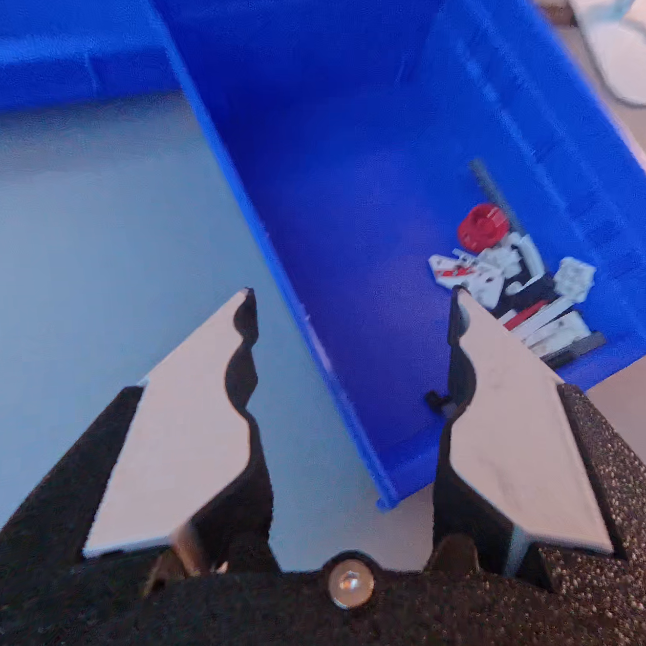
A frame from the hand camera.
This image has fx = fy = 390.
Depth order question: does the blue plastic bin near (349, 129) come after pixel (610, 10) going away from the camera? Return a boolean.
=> false
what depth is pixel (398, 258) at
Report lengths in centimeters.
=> 29
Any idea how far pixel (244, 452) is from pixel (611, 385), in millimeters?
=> 306
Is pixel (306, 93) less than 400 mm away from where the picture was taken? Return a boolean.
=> true
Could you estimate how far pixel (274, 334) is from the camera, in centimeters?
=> 26
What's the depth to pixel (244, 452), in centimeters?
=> 8
